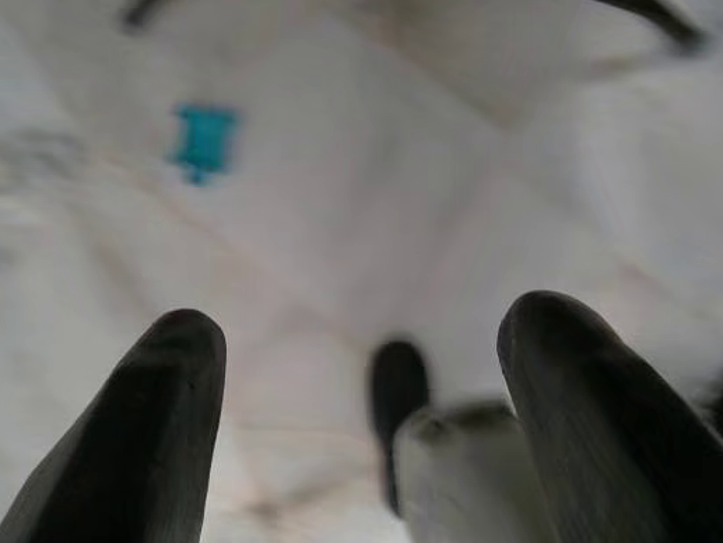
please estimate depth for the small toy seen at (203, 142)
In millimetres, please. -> Estimated at 631 millimetres.
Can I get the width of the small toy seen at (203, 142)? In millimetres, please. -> roughly 65 millimetres
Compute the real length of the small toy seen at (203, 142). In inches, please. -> About 3.6 inches.
